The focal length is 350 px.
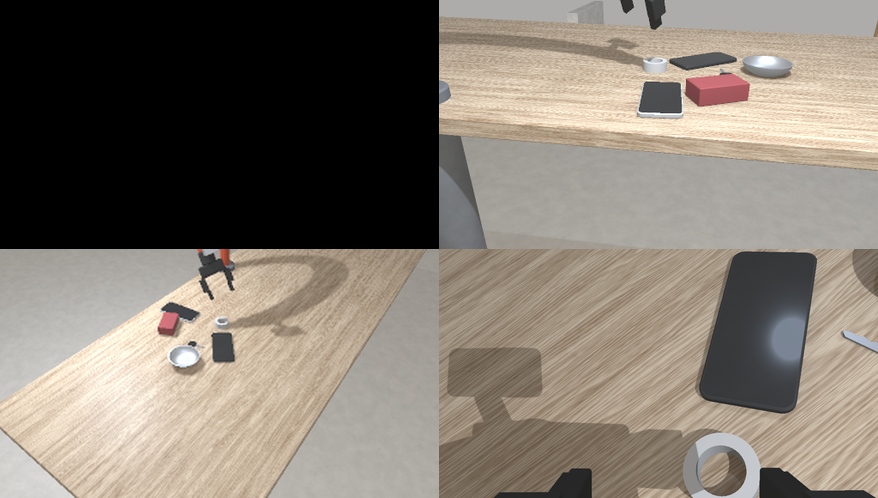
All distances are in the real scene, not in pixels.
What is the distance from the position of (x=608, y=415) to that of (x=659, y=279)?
0.466 ft

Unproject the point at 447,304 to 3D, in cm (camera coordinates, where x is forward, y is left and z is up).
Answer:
(40.7, 24.4, 8.0)

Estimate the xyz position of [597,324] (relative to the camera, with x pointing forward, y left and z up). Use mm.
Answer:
(332, 58, 46)

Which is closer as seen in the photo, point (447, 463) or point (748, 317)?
point (748, 317)

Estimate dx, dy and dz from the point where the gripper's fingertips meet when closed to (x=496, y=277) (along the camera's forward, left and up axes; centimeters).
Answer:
(26.7, 19.4, 15.9)

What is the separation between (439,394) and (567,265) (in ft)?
0.602

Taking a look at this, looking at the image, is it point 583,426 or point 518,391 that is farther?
point 518,391

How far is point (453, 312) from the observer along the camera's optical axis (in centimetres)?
39.7

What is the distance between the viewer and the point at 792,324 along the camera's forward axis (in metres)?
0.269

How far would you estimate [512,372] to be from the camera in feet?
1.093

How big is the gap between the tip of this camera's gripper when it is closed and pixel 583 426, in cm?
16.3

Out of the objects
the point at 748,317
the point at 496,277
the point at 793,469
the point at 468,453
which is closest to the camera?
the point at 793,469

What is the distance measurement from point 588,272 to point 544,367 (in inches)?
4.48

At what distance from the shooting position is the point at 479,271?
0.419 m

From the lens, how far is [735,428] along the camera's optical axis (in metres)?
0.253

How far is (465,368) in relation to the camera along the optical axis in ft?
1.154

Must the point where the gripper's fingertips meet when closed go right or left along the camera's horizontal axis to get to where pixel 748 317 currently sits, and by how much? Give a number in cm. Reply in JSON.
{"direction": "right", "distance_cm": 6.6}

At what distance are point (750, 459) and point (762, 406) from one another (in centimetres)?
4.3

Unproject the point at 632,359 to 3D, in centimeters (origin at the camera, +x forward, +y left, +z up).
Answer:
(30.4, 2.3, 1.2)

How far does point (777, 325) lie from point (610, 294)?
162mm

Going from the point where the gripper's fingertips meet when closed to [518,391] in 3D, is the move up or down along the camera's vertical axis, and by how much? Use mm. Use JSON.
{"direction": "up", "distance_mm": 32}

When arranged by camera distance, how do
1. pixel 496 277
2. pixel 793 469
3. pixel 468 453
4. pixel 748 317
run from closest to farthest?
1. pixel 793 469
2. pixel 748 317
3. pixel 468 453
4. pixel 496 277

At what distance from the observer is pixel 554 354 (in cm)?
32.9

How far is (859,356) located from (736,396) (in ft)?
0.302

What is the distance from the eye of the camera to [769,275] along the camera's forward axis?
29.6cm

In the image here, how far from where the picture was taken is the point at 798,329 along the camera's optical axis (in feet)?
0.873
